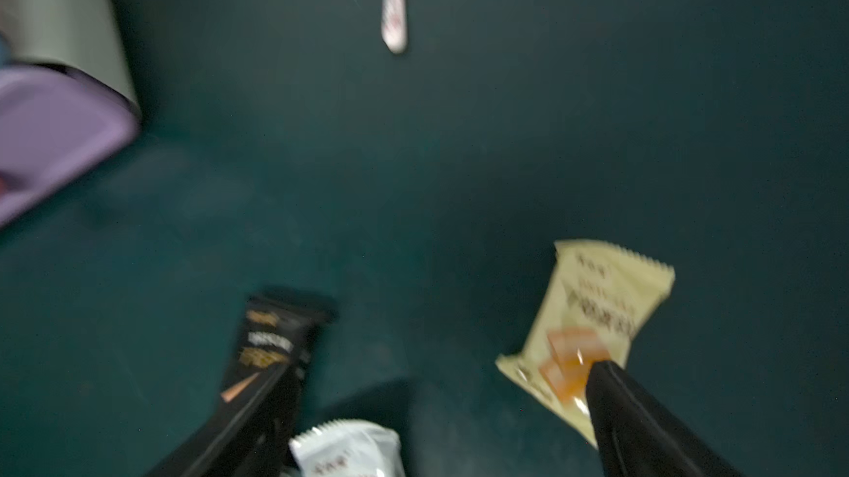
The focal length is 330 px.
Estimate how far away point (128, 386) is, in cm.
20.9
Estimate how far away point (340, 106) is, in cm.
25.6
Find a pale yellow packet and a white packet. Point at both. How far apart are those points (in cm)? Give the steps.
Pale yellow packet: at (600, 297), depth ≈ 17.2 cm
White packet: at (345, 454), depth ≈ 16.1 cm
Offset in the image plane ≈ 14.7 cm
Depth offset = 17.2 - 16.1 = 1.1 cm
Straight-line distance = √(offset in the image plane² + depth offset²) = √(14.7² + 1.1²) = 14.7 cm
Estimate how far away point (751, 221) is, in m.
0.182
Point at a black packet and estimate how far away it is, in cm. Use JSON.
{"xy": [269, 343], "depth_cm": 18.5}
